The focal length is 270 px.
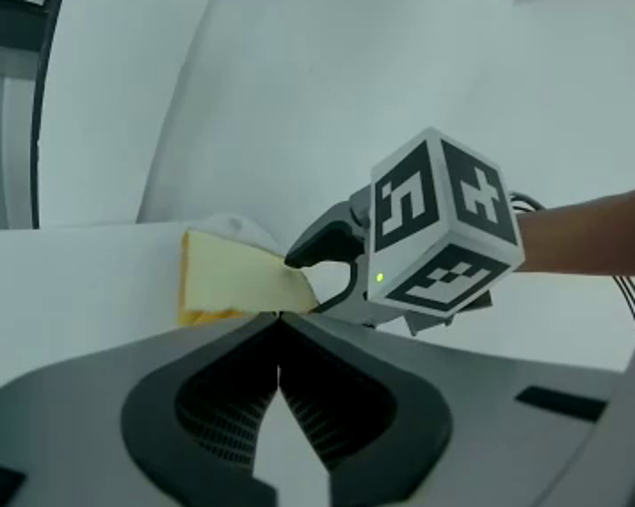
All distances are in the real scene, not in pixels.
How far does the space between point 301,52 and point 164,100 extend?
19.1 centimetres

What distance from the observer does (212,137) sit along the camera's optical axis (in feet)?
0.957

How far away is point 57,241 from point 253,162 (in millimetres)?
274

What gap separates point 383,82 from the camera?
418 mm

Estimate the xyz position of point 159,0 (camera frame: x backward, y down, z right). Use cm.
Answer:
(-11.3, -17.5, -11.0)

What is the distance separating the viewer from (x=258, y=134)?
0.338m

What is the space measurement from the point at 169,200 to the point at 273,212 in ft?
0.692

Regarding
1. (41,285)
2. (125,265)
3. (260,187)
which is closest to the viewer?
(41,285)

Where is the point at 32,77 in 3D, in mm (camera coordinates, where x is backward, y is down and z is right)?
(-232, -265, -481)

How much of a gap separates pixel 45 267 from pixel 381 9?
1.726ft

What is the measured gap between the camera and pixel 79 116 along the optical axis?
0.461 feet

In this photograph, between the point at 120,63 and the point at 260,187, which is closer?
the point at 120,63

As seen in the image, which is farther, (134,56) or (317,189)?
(317,189)

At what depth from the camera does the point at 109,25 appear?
0.105 m

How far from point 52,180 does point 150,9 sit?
173 mm

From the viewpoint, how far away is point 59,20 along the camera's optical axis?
7.8 cm

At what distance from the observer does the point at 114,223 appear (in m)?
0.252

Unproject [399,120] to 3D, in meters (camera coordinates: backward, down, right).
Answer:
(-0.526, -0.277, 0.186)

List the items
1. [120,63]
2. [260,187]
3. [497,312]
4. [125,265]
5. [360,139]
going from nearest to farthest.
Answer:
[120,63] → [125,265] → [260,187] → [360,139] → [497,312]

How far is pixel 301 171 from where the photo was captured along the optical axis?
0.465m

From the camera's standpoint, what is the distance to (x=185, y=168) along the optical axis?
0.301m

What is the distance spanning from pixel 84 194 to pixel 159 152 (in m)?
0.098

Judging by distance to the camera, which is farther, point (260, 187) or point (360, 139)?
point (360, 139)
